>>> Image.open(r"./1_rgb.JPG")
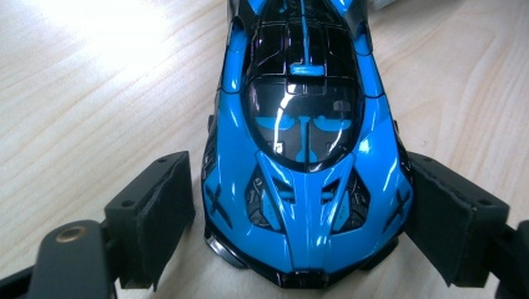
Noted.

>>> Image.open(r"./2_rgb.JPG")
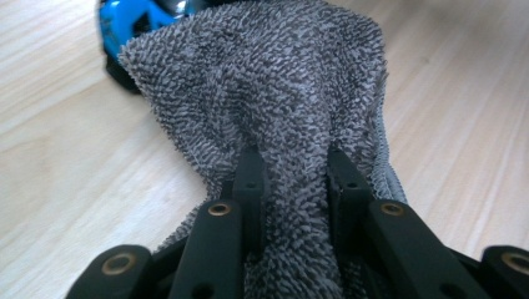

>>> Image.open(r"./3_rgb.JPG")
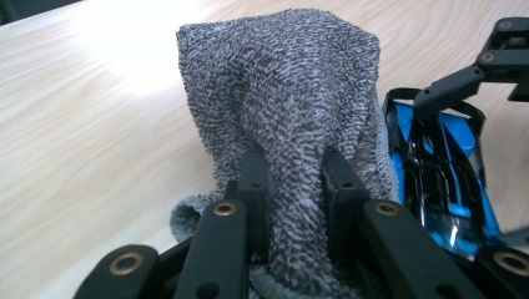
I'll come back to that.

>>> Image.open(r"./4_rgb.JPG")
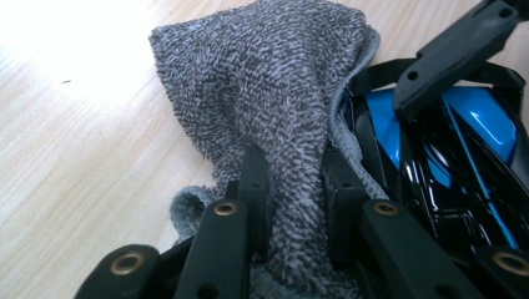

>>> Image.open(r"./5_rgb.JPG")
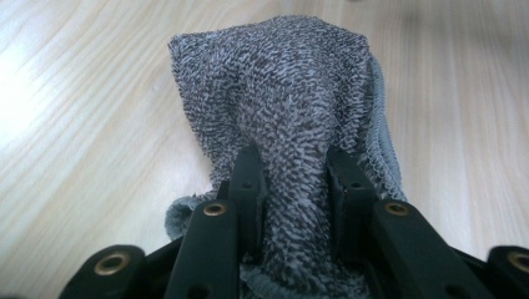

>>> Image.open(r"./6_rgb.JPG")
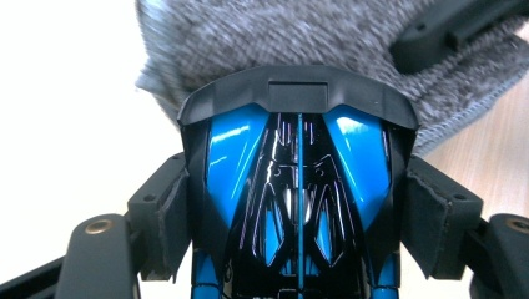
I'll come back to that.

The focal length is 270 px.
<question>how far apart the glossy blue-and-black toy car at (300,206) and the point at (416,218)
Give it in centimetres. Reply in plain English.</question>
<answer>Straight line: 3.0 cm.</answer>
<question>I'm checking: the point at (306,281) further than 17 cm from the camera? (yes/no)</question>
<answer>No.</answer>
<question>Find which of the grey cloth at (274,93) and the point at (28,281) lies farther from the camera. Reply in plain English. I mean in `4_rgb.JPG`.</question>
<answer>Farther: the point at (28,281)</answer>
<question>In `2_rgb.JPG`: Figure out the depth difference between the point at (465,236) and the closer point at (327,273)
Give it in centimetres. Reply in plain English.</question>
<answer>by 5.9 cm</answer>
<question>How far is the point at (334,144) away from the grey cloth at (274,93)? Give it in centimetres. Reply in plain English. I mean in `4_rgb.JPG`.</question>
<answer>Somewhere around 2.6 cm.</answer>
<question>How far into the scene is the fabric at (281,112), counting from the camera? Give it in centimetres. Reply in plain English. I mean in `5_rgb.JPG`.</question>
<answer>It's roughly 8.3 cm from the lens.</answer>
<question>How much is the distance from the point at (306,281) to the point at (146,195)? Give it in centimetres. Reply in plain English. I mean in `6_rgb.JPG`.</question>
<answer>About 4.8 cm.</answer>
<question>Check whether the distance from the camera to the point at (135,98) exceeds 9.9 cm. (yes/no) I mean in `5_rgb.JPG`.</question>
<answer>Yes.</answer>
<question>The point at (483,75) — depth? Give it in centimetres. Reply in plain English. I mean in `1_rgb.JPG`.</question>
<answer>It's 14.2 cm away.</answer>
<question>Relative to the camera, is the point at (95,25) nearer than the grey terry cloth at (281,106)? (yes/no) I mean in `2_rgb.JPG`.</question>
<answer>No.</answer>
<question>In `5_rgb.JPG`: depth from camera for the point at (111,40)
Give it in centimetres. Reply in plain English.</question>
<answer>16.5 cm, roughly.</answer>
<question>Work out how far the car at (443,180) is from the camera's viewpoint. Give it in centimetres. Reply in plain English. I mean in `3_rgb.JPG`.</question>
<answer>15.4 cm.</answer>
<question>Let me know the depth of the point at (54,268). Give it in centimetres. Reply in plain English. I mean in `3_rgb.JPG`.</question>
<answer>Estimated at 13.9 cm.</answer>
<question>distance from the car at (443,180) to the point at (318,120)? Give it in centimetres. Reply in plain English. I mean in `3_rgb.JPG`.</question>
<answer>Looks like 11.7 cm.</answer>
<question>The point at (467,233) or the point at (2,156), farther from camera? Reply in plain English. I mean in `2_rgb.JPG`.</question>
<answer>That would be the point at (467,233).</answer>
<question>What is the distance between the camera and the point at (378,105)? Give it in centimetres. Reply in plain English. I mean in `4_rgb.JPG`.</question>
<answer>10.7 cm or so.</answer>
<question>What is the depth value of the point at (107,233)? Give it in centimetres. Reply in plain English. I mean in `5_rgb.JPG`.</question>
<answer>The camera is 11.2 cm from the point at (107,233).</answer>
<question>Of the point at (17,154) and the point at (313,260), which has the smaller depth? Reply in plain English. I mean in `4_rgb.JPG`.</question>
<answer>The point at (313,260).</answer>
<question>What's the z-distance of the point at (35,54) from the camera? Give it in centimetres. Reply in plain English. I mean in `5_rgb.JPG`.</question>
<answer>That's 15.4 cm.</answer>
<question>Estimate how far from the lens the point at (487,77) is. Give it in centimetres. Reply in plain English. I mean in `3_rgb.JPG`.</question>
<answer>Around 16.0 cm.</answer>
